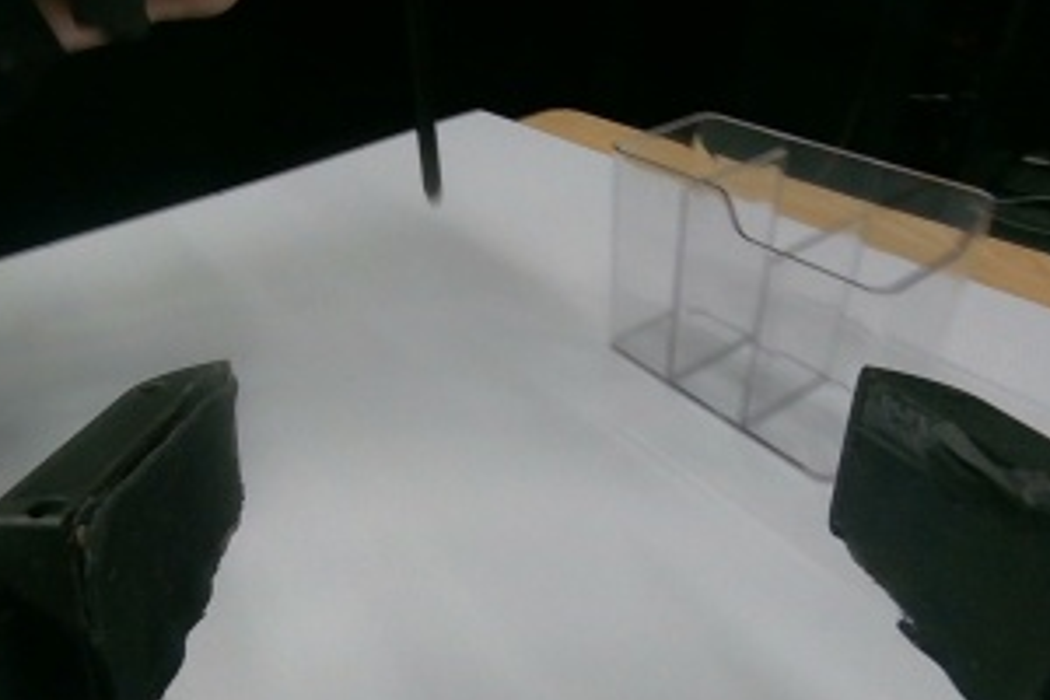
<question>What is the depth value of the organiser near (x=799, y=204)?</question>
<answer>Looks like 0.311 metres.</answer>
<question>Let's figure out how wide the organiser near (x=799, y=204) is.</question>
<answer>It's about 0.131 metres across.</answer>
